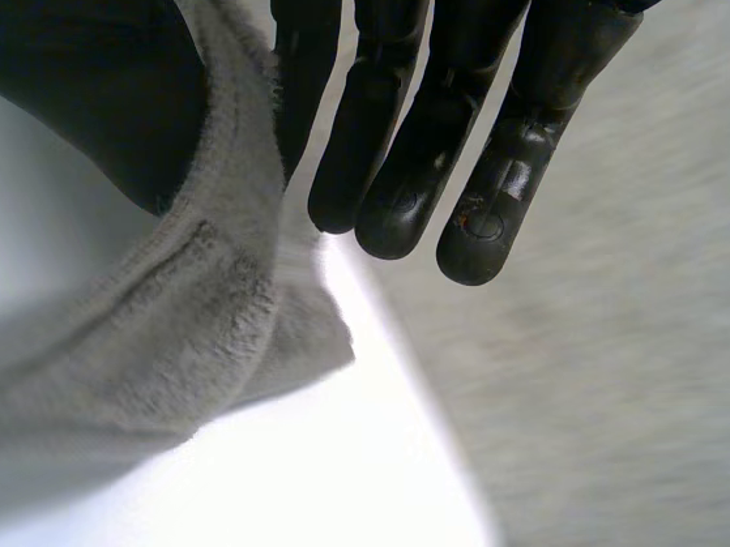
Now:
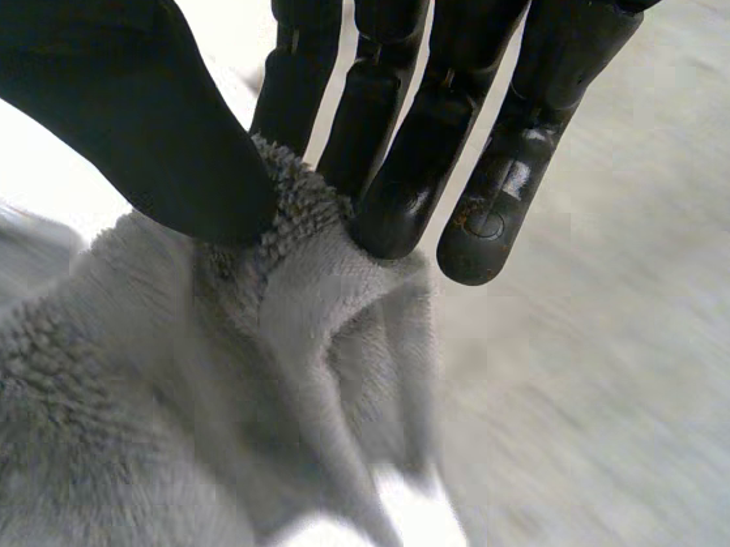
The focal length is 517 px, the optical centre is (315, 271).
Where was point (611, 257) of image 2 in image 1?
out of view
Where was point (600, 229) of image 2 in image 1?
out of view
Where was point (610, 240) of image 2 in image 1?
out of view
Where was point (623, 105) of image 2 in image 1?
out of view
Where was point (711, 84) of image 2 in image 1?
out of view
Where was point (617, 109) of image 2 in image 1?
out of view
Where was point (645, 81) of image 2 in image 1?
out of view
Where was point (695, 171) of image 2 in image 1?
out of view
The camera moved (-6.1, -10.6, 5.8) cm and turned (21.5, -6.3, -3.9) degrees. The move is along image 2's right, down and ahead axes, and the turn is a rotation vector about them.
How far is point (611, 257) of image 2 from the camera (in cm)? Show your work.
Same point in image 1: out of view, so can't triangulate
Estimated depth ~ 56.9 cm
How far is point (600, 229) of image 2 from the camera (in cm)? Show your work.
Same point in image 1: out of view, so can't triangulate
Estimated depth ~ 58.2 cm
